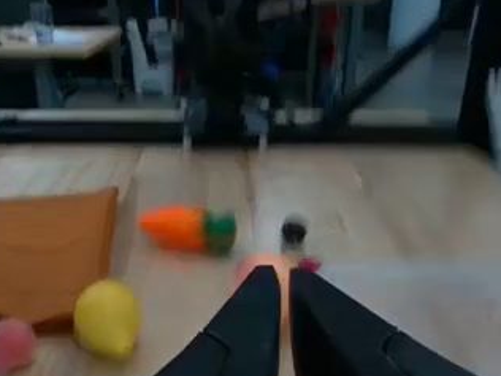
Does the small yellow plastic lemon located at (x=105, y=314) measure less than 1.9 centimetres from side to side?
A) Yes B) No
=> B) No
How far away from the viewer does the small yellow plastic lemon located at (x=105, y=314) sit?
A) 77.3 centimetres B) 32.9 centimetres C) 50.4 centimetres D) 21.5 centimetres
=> B) 32.9 centimetres
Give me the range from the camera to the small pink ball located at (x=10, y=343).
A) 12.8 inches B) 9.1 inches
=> A) 12.8 inches
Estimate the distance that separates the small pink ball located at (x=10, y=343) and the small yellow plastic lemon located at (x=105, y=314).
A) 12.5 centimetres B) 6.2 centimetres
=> B) 6.2 centimetres
